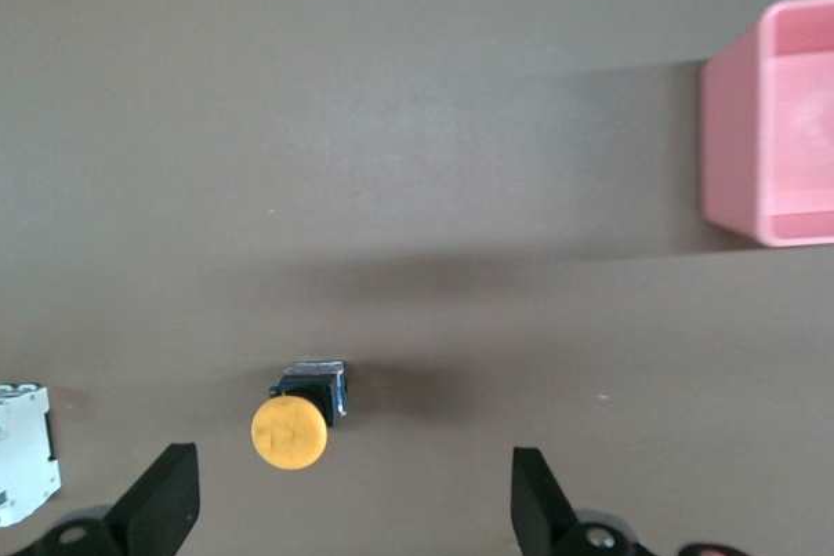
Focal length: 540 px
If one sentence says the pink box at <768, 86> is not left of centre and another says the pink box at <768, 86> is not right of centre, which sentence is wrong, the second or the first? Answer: The second
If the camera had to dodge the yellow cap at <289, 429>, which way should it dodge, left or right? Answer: Right
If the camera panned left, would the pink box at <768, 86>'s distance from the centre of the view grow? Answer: Yes
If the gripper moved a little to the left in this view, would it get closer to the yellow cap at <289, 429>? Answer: Yes
